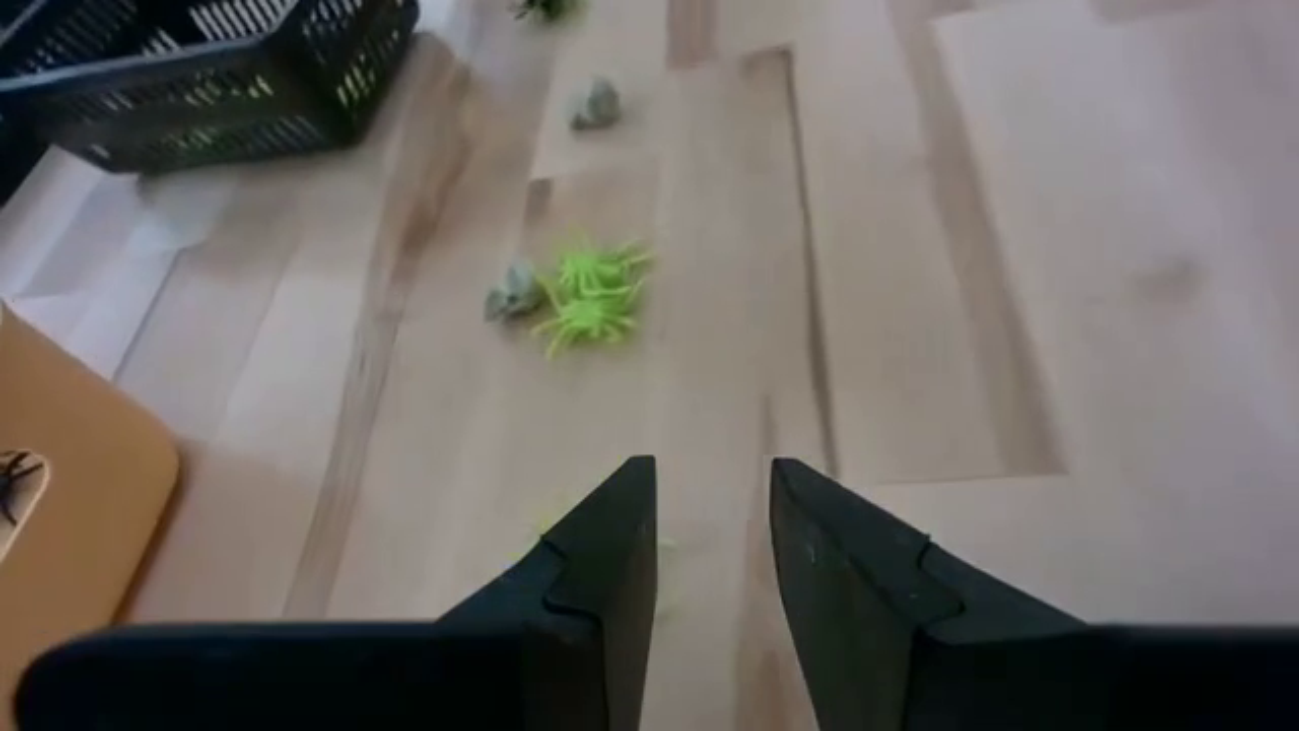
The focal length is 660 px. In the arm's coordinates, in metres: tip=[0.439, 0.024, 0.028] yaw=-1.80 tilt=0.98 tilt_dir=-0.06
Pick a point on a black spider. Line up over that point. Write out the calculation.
Black spider: pixel (11, 470)
Spot straight below the gripper: (744, 552)
Offset right in the picture ≈ -0.150 m
Offset up in the picture ≈ 0.016 m
Picture right, in the arm's axes = (cos(yaw), sin(yaw)) = (cos(-1.80), sin(-1.80)) = (-0.227, -0.974)
Picture up, in the arm's axes = (-sin(yaw), cos(yaw)) = (0.974, -0.227)
Move = offset right × picture right + offset up × picture up = -0.150 × (-0.227, -0.974) + 0.016 × (0.974, -0.227) = (0.050, 0.142) m
Target = tip + move = (0.439, 0.024) + (0.050, 0.142) = (0.489, 0.166) m
Length of the move = √(0.050² + 0.142²) = 0.151 m
Lined up to begin with (within 0.02 m)? 0.151 ≥ 0.02, so no
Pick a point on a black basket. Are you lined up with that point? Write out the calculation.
Black basket: pixel (165, 84)
Spot straight below the gripper: (744, 552)
Offset right in the picture ≈ -0.179 m
Offset up in the picture ≈ 0.163 m
Picture right, in the arm's axes = (cos(yaw), sin(yaw)) = (cos(-1.80), sin(-1.80)) = (-0.227, -0.974)
Picture up, in the arm's axes = (-sin(yaw), cos(yaw)) = (0.974, -0.227)
Move = offset right × picture right + offset up × picture up = -0.179 × (-0.227, -0.974) + 0.163 × (0.974, -0.227) = (0.199, 0.137) m
Target = tip + move = (0.439, 0.024) + (0.199, 0.137) = (0.638, 0.161) m
Length of the move = √(0.199² + 0.137²) = 0.242 m
Lined up (within 0.02 m)? 0.242 ≥ 0.02, so no
